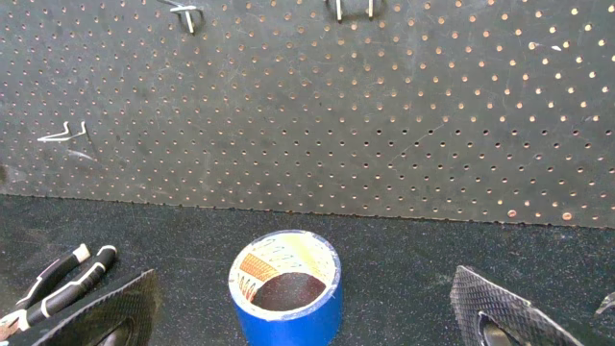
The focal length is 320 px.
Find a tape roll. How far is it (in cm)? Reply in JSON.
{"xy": [284, 275], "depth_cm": 30.8}
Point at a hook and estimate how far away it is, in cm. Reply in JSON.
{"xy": [50, 138], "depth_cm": 43.3}
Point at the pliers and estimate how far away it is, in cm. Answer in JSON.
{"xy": [39, 304], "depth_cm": 29.3}
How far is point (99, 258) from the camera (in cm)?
34.7
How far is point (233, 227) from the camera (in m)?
0.383
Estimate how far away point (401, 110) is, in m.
0.319
